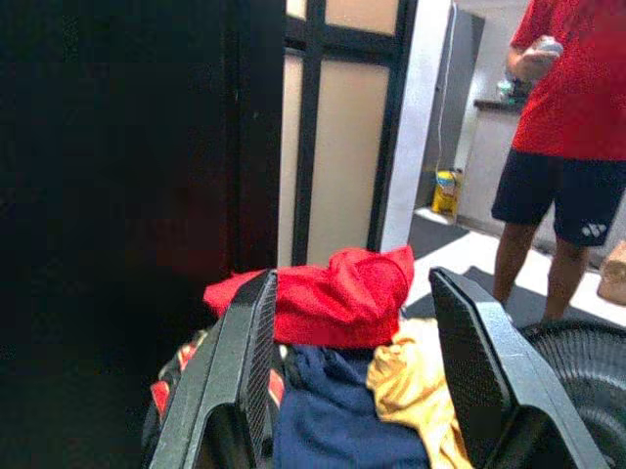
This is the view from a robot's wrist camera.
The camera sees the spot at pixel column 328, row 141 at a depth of 115 centimeters.
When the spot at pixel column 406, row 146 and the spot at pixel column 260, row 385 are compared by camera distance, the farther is the spot at pixel column 406, row 146.
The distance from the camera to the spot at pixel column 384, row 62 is 118 centimeters.
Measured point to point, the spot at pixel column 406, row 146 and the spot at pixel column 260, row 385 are 134 centimeters apart.
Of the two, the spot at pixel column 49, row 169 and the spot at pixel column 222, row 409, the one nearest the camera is the spot at pixel column 222, row 409.
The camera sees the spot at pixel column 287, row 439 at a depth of 40 centimeters.
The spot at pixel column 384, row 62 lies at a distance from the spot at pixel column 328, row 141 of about 30 centimeters.
